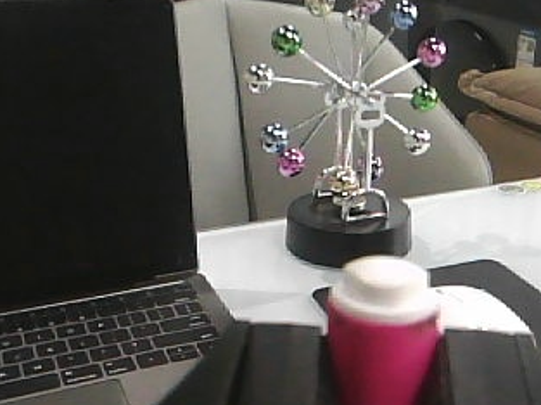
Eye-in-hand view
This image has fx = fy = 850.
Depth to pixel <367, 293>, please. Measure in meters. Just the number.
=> 0.106
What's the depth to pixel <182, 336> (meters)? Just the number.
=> 0.561
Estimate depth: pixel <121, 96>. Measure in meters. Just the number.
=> 0.608
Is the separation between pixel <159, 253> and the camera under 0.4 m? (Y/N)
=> N
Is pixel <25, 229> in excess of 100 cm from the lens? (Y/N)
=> N
